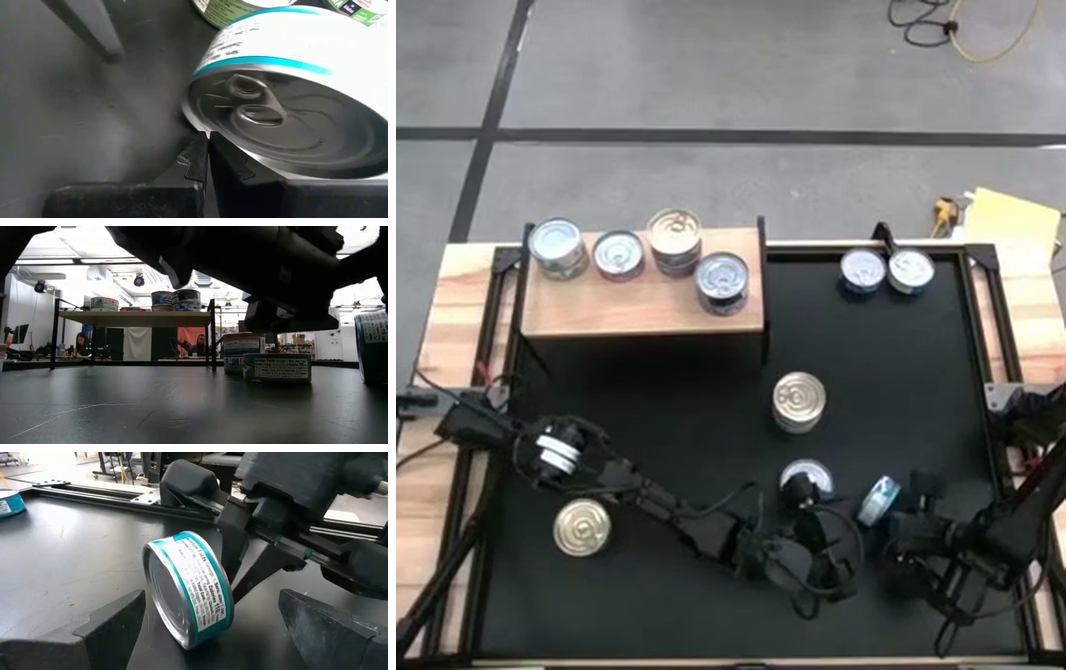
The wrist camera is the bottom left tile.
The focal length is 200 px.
<question>You're looking through the wrist camera. How would you move to aim straight at the tin @ <189, 597>? Roughly is fine.</question>
<answer>Move 14 mm to the left and 3 mm down.</answer>
<question>How far into the scene is the tin @ <189, 597>, counting from the camera? Roughly is fine.</question>
<answer>Looks like 115 mm.</answer>
